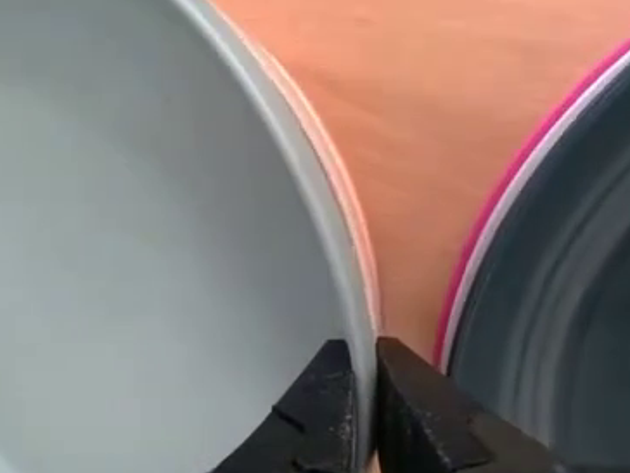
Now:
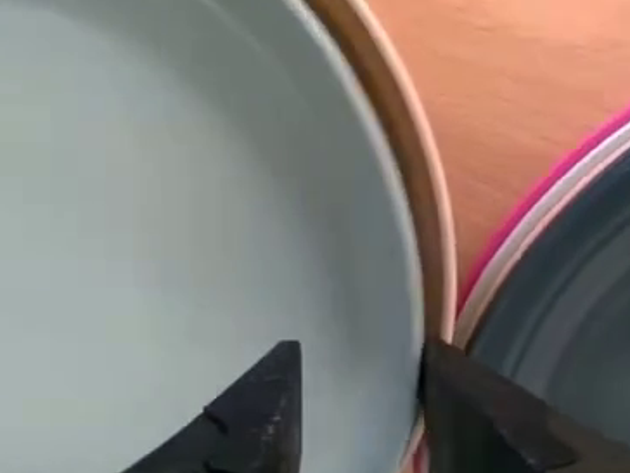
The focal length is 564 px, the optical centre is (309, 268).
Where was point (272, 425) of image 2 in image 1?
on the gripper
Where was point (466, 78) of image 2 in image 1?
[458, 52]
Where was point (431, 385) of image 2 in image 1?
on the gripper
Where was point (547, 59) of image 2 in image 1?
[539, 22]
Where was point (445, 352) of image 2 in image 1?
on the gripper
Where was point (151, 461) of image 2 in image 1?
on the gripper
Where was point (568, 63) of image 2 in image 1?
[560, 22]
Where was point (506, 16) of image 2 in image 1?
out of view
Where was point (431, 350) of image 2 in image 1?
on the gripper
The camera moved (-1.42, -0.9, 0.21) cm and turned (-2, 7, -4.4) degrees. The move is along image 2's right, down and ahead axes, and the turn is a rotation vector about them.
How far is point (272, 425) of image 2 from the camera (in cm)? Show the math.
Match in image 1: it moves with the camera, so can't triangulate
Depth: about 6.9 cm
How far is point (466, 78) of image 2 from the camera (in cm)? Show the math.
Match in image 1: (458, 52)
Lens distortion: small
Without the rotation = (458, 52) rotated by (2, -7, 4.4) degrees = (404, 44)
Parallax in x = 404 - 466 = -62 px
Pixels from centre = 404 - 309 = 95 px
Depth = (focal length * move right - pixels from centre * move ahead) / parallax = (564 * (-1.42) - 95 * 0.21) / (-62) = (-800.88 - 19.95) / (-62) = -820.83 / (-62) = 13.2 cm
